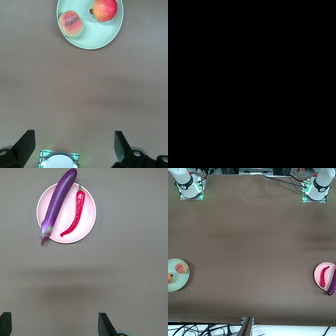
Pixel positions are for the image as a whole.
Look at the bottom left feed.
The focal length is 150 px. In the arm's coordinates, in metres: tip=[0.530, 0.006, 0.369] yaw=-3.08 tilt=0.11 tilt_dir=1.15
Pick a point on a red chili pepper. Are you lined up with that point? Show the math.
Red chili pepper: pixel (76, 215)
Spot straight below the gripper: (66, 259)
Gap right in the picture ≈ 0.034 m
Gap up in the picture ≈ 0.149 m
Picture right, in the arm's axes = (cos(yaw), sin(yaw)) = (cos(-3.08), sin(-3.08)) = (-0.998, -0.062)
Picture up, in the arm's axes = (-sin(yaw), cos(yaw)) = (0.062, -0.998)
Move = gap right × picture right + gap up × picture up = 0.034 × (-0.998, -0.062) + 0.149 × (0.062, -0.998) = (-0.025, -0.151) m
Goal = tip + move = (0.530, 0.006) + (-0.025, -0.151) = (0.505, -0.145) m
Length of the move = √((-0.025)² + (-0.151)²) = 0.153 m
Lined up (within 0.02 m)? 0.153 ≥ 0.02, so no
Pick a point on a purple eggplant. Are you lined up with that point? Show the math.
Purple eggplant: pixel (55, 203)
Spot straight below the gripper: (66, 259)
Gap right in the picture ≈ -0.030 m
Gap up in the picture ≈ 0.180 m
Picture right, in the arm's axes = (cos(yaw), sin(yaw)) = (cos(-3.08), sin(-3.08)) = (-0.998, -0.062)
Picture up, in the arm's axes = (-sin(yaw), cos(yaw)) = (0.062, -0.998)
Move = gap right × picture right + gap up × picture up = -0.030 × (-0.998, -0.062) + 0.180 × (0.062, -0.998) = (0.041, -0.178) m
Goal = tip + move = (0.530, 0.006) + (0.041, -0.178) = (0.571, -0.172) m
Length of the move = √(0.041² + (-0.178)²) = 0.183 m
Lined up (within 0.02 m)? 0.183 ≥ 0.02, so no
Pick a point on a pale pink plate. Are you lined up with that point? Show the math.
Pale pink plate: pixel (89, 211)
Spot straight below the gripper: (66, 259)
Gap right in the picture ≈ 0.079 m
Gap up in the picture ≈ 0.162 m
Picture right, in the arm's axes = (cos(yaw), sin(yaw)) = (cos(-3.08), sin(-3.08)) = (-0.998, -0.062)
Picture up, in the arm's axes = (-sin(yaw), cos(yaw)) = (0.062, -0.998)
Move = gap right × picture right + gap up × picture up = 0.079 × (-0.998, -0.062) + 0.162 × (0.062, -0.998) = (-0.069, -0.167) m
Goal = tip + move = (0.530, 0.006) + (-0.069, -0.167) = (0.461, -0.161) m
Length of the move = √((-0.069)² + (-0.167)²) = 0.181 m
Lined up (within 0.02 m)? 0.181 ≥ 0.02, so no
